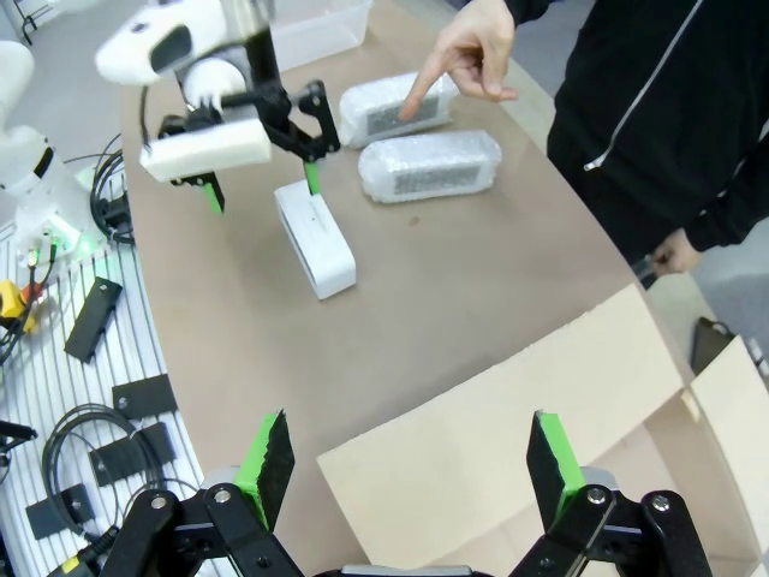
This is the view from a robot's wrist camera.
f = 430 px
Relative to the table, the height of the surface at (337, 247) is 2.7 inches.
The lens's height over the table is 18.5 inches.
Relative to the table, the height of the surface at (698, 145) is 5.3 inches.
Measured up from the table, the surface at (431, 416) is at 5.0 inches.
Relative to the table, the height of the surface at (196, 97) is 12.1 inches.
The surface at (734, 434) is 4.3 inches above the table.
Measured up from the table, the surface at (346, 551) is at 0.0 inches.
